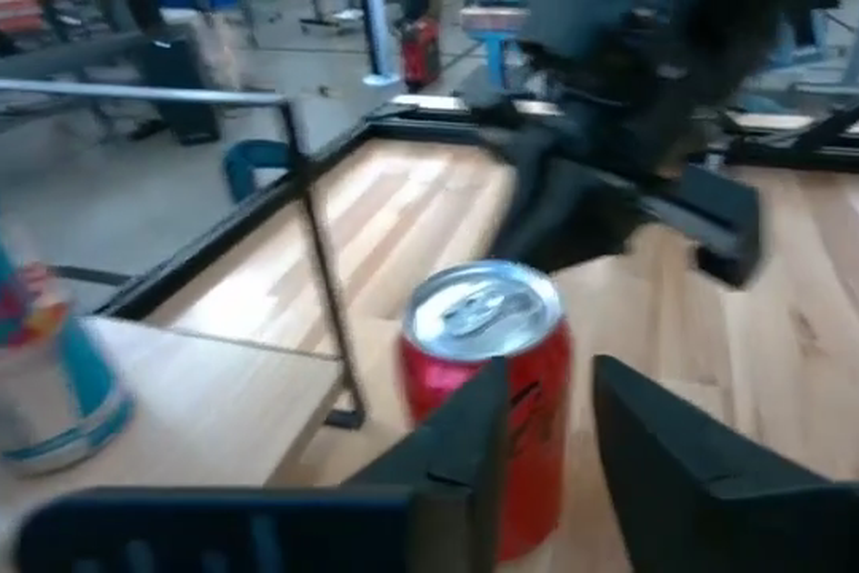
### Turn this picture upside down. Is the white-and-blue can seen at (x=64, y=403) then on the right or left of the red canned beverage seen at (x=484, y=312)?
right

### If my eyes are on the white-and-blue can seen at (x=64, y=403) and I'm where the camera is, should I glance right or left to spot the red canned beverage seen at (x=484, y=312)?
right

